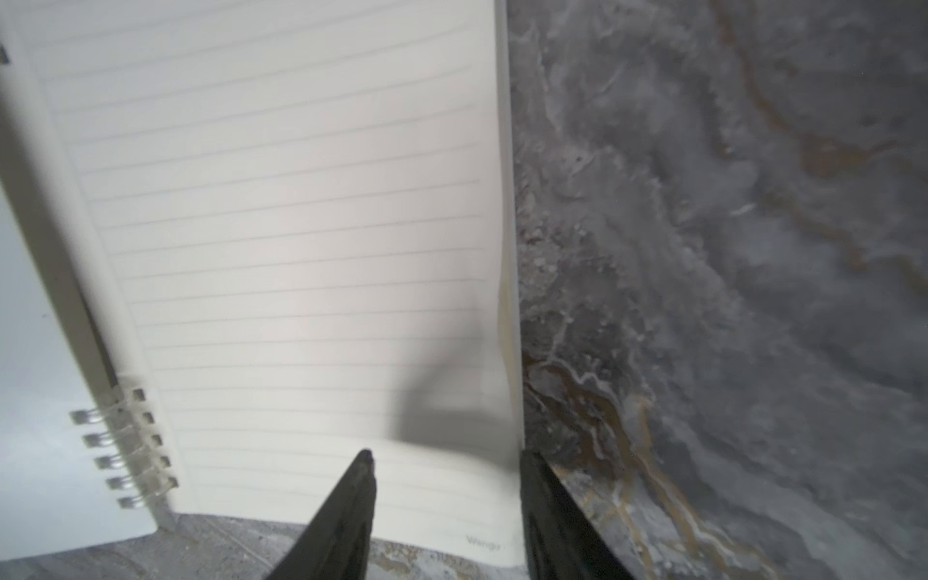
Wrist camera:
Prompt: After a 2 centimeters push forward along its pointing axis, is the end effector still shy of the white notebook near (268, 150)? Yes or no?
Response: Yes

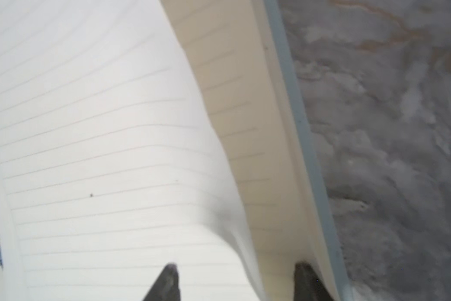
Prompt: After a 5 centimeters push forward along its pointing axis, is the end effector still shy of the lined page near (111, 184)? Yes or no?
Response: No

